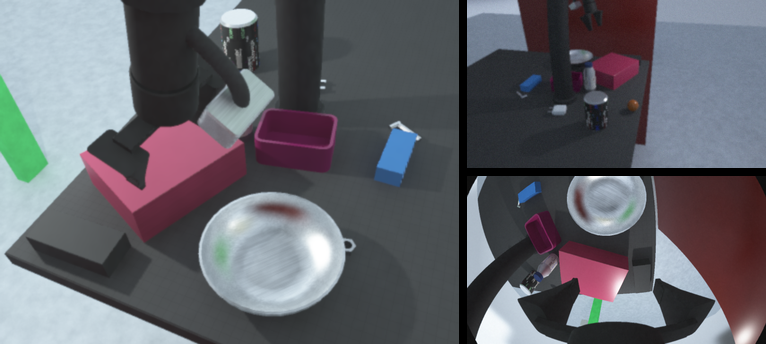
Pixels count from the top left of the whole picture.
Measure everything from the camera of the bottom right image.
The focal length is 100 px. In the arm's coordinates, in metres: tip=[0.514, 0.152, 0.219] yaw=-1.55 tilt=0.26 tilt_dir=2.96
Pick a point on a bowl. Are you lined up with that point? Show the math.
Bowl: pixel (606, 203)
Spot straight below the gripper: (620, 234)
Error right in the image ≈ -0.036 m
Error up in the image ≈ 0.088 m
Image right, in the arm's axes = (cos(yaw), sin(yaw)) = (cos(-1.55), sin(-1.55)) = (0.021, -1.000)
Image up, in the arm's axes = (-sin(yaw), cos(yaw)) = (1.000, 0.021)
Move = error right · image right + error up · image up = -0.036 · (0.021, -1.000) + 0.088 · (1.000, 0.021) = (0.087, 0.038) m
New position = tip + move = (0.514, 0.152) + (0.087, 0.038) = (0.601, 0.190) m
Distance to move = √(0.087² + 0.038²) = 0.095 m
Lined up (within 0.02 m)? 0.095 ≥ 0.02, so no
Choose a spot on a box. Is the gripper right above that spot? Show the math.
Box: pixel (593, 269)
Spot straight below the gripper: (620, 234)
Error right in the image ≈ -0.069 m
Error up in the image ≈ -0.075 m
Image right, in the arm's axes = (cos(yaw), sin(yaw)) = (cos(-1.55), sin(-1.55)) = (0.021, -1.000)
Image up, in the arm's axes = (-sin(yaw), cos(yaw)) = (1.000, 0.021)
Move = error right · image right + error up · image up = -0.069 · (0.021, -1.000) + (-0.075) · (1.000, 0.021) = (-0.076, 0.067) m
New position = tip + move = (0.514, 0.152) + (-0.076, 0.067) = (0.438, 0.219) m
Distance to move = √((-0.076)² + 0.067²) = 0.101 m
Lined up (within 0.02 m)? 0.101 ≥ 0.02, so no
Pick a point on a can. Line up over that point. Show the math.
Can: pixel (529, 283)
Spot straight below the gripper: (620, 234)
Error right in the image ≈ -0.393 m
Error up in the image ≈ -0.174 m
Image right, in the arm's axes = (cos(yaw), sin(yaw)) = (cos(-1.55), sin(-1.55)) = (0.021, -1.000)
Image up, in the arm's axes = (-sin(yaw), cos(yaw)) = (1.000, 0.021)
Move = error right · image right + error up · image up = -0.393 · (0.021, -1.000) + (-0.174) · (1.000, 0.021) = (-0.182, 0.389) m
New position = tip + move = (0.514, 0.152) + (-0.182, 0.389) = (0.332, 0.541) m
Distance to move = √((-0.182)² + 0.389²) = 0.429 m
Lined up to begin with (within 0.02 m)? 0.429 ≥ 0.02, so no
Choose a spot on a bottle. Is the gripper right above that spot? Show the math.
Bottle: pixel (547, 266)
Spot straight below the gripper: (620, 234)
Error right in the image ≈ -0.216 m
Error up in the image ≈ -0.066 m
Image right, in the arm's axes = (cos(yaw), sin(yaw)) = (cos(-1.55), sin(-1.55)) = (0.021, -1.000)
Image up, in the arm's axes = (-sin(yaw), cos(yaw)) = (1.000, 0.021)
Move = error right · image right + error up · image up = -0.216 · (0.021, -1.000) + (-0.066) · (1.000, 0.021) = (-0.071, 0.215) m
New position = tip + move = (0.514, 0.152) + (-0.071, 0.215) = (0.443, 0.367) m
Distance to move = √((-0.071)² + 0.215²) = 0.226 m
Lined up (within 0.02 m)? 0.226 ≥ 0.02, so no
